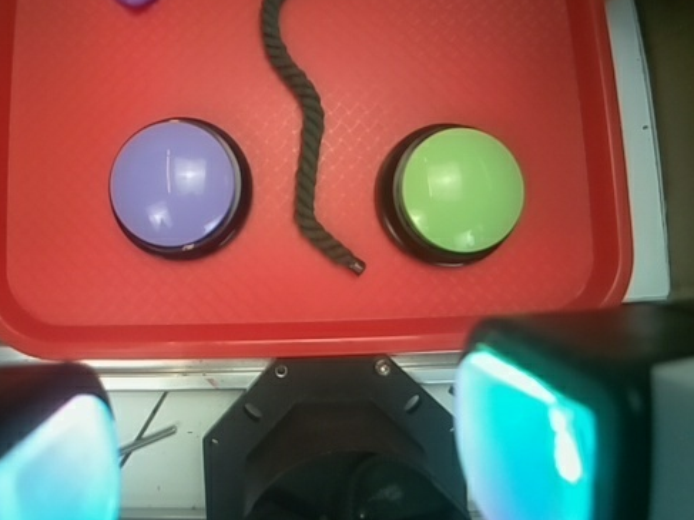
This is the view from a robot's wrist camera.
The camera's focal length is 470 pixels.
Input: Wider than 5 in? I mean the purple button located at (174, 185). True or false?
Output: False.
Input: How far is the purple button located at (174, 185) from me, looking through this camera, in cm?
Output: Approx. 26.5 cm.
